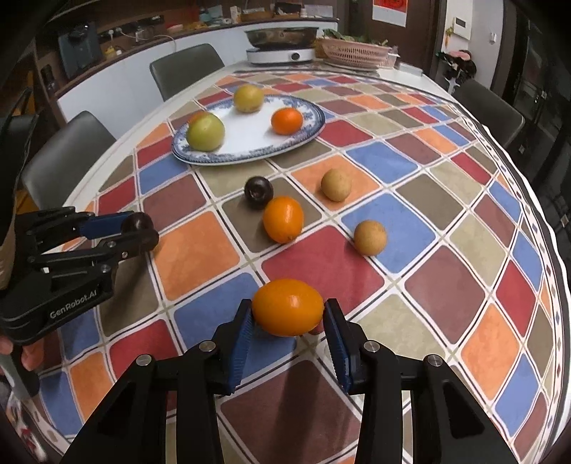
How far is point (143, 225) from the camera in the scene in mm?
145

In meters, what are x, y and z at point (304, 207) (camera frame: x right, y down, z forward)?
(0.013, -0.033, 0.187)

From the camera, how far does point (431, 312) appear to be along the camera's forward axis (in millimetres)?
131

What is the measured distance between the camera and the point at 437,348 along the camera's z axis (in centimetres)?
11.6

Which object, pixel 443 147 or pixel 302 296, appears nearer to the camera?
pixel 302 296

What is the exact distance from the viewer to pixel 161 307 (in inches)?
5.58

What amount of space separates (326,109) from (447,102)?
47.1cm

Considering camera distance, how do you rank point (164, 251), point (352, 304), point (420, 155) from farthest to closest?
point (420, 155)
point (164, 251)
point (352, 304)

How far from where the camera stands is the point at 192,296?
14.7 centimetres

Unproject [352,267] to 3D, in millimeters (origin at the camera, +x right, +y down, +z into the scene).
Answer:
(46, 16, 155)

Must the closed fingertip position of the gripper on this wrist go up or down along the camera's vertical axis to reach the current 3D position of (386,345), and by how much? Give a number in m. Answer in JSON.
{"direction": "down", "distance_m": 0.028}

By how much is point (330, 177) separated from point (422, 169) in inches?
5.30

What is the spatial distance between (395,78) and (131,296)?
833mm

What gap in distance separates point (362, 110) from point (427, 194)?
0.671 feet

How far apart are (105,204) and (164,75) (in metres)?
0.68

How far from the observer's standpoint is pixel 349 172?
0.695ft

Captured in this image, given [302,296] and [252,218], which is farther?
[252,218]

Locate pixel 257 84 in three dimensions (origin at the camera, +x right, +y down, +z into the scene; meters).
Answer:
(-0.074, -0.377, 0.409)

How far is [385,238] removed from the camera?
14.5cm

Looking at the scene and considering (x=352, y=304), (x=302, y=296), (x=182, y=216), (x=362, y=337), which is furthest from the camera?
(x=182, y=216)

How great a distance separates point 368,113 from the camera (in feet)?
0.98

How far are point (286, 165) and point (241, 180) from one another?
0.164 feet

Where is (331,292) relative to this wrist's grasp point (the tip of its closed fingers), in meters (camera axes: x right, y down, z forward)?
(0.028, -0.005, 0.016)

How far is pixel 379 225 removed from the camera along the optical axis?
0.15 meters

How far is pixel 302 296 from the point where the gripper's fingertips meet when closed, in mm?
31

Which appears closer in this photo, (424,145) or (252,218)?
(252,218)

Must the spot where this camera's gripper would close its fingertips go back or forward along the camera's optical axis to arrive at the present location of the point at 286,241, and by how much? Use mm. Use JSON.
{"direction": "forward", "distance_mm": 28}
